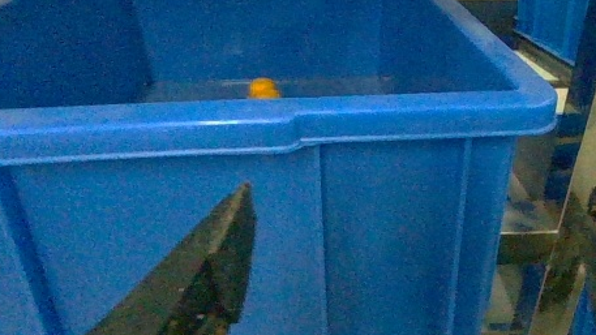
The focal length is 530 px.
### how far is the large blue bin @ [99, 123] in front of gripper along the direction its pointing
9.3 cm.

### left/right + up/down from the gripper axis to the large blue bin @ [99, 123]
10.9 cm left; 4.1 cm down.

